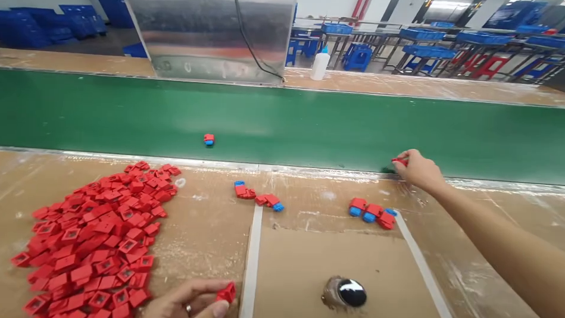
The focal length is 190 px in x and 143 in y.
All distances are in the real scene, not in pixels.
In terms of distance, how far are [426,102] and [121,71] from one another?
4.987 feet

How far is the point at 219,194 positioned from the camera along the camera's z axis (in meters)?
0.390

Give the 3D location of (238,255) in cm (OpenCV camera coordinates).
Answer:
(-7.2, 20.1, 31.5)

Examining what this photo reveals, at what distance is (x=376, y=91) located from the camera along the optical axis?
3.152 ft

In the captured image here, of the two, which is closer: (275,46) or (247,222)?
(247,222)

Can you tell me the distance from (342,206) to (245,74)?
0.796m

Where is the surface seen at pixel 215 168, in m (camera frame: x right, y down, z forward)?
(-0.160, 0.030, 0.441)

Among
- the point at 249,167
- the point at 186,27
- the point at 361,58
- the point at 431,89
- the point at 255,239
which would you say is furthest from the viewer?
the point at 361,58

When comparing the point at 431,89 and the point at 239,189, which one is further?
the point at 431,89

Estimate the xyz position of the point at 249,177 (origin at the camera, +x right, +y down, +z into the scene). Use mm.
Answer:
(-77, 54, 434)

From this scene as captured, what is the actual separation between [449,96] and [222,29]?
1158mm

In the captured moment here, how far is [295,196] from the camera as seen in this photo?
413mm

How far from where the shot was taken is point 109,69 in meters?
0.832

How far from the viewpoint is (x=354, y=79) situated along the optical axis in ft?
3.534

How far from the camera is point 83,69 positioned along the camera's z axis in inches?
31.91

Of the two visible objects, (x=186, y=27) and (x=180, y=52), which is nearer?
(x=186, y=27)

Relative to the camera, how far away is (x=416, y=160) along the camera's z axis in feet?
1.468

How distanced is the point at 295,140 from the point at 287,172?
53.8 centimetres

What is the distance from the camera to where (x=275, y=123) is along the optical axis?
0.927m

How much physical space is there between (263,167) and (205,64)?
28.28 inches

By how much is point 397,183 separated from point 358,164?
545mm

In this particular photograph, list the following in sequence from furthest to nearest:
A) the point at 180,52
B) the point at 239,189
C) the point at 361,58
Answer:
1. the point at 361,58
2. the point at 180,52
3. the point at 239,189

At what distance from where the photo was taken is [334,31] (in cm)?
269.7
